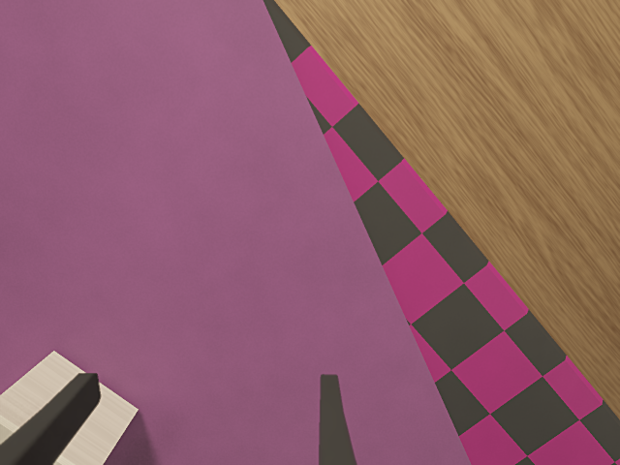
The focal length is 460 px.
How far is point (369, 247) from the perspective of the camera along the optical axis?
0.185 meters

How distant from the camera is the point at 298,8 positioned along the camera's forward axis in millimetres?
767

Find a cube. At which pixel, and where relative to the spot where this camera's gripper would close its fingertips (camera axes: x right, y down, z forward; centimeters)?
[44,388], offset (-7.9, 2.5, 7.3)

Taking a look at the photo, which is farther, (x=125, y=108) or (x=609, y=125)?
(x=609, y=125)

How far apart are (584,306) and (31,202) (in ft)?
3.090

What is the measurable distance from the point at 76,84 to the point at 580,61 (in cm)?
84.5

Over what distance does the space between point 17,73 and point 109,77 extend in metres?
0.034

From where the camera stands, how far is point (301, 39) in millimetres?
171

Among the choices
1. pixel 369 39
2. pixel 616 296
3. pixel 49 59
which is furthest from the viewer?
pixel 616 296

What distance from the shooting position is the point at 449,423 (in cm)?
20.1

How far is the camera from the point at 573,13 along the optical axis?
2.500 ft

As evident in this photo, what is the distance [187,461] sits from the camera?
20.7 centimetres

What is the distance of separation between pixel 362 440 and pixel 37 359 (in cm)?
14.5

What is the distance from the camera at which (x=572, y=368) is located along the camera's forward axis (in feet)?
0.644

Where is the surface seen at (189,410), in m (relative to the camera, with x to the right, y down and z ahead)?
(-0.053, 0.077, 0.201)

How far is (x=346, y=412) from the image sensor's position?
0.200m

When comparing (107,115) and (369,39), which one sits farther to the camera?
(369,39)

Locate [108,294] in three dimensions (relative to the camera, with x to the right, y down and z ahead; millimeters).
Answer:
(-83, 25, 190)
